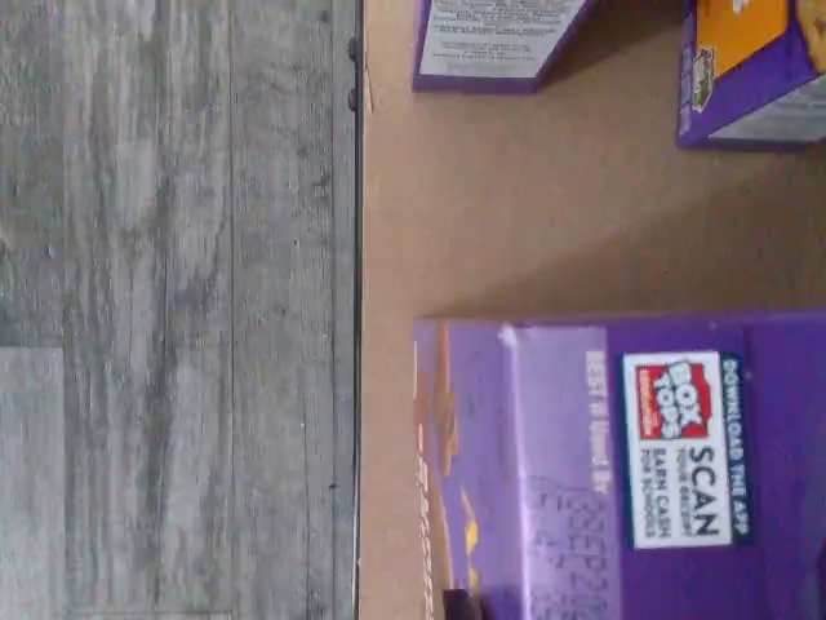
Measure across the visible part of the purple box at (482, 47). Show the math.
Actual size ≈ 4.6 cm
Edges: (416, 47), (562, 47)
Apparent size = 562 - 416 = 146 px
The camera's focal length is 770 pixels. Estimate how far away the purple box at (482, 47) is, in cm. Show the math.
Depth = focal length · actual size / apparent size = 770 · 4.6 / 146 = 24.3 cm
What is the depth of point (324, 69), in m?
0.366
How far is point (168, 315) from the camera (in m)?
0.363
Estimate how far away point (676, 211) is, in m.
0.306
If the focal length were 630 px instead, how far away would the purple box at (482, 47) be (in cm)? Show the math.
Depth = focal length · actual size / apparent size = 630 · 4.6 / 146 = 19.8 cm
